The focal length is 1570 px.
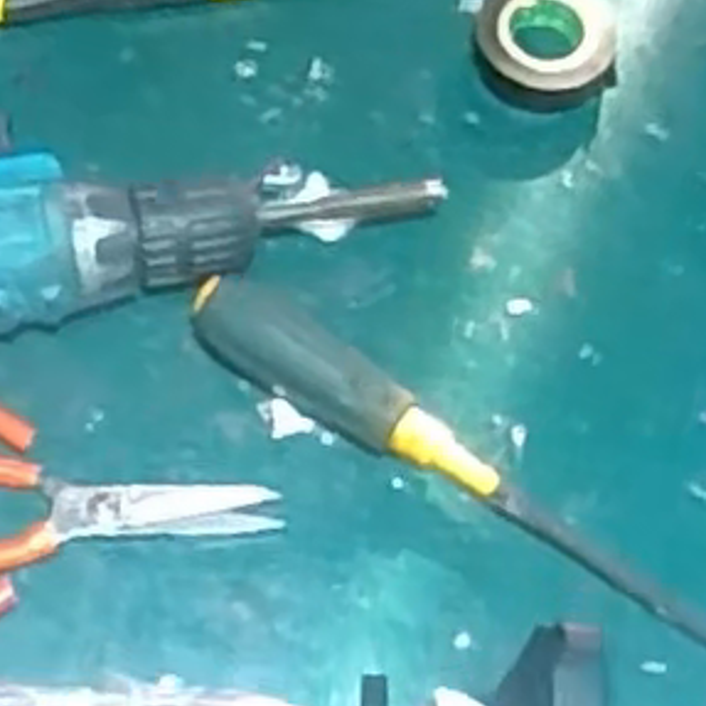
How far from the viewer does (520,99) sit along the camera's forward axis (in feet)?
2.243

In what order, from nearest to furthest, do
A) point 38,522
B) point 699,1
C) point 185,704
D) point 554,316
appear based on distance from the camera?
point 185,704 → point 38,522 → point 554,316 → point 699,1

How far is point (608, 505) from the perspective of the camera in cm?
59.9

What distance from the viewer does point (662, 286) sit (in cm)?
64.9

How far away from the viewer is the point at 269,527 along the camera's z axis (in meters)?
0.593

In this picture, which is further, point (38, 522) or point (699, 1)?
point (699, 1)

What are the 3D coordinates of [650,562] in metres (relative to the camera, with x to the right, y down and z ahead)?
(0.111, 0.079, 0.592)

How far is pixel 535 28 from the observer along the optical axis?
695 millimetres

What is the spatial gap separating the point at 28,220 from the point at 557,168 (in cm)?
22.5

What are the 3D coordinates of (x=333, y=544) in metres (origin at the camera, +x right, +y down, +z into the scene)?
(-0.008, 0.073, 0.593)

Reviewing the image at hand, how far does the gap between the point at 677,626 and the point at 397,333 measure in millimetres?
158

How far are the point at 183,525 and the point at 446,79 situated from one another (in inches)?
9.23

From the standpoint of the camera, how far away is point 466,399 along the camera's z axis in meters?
0.622

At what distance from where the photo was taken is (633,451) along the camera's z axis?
0.613 meters

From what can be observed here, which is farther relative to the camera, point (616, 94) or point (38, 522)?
point (616, 94)

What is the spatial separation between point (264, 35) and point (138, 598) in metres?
0.266

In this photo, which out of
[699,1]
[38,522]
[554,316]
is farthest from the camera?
[699,1]

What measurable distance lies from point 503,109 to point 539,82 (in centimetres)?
1.9

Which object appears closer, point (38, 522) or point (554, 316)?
point (38, 522)

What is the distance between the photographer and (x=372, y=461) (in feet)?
1.988

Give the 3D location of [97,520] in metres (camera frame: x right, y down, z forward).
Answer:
(-0.096, 0.062, 0.580)

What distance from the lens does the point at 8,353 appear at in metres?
0.611

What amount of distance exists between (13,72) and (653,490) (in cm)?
32.3
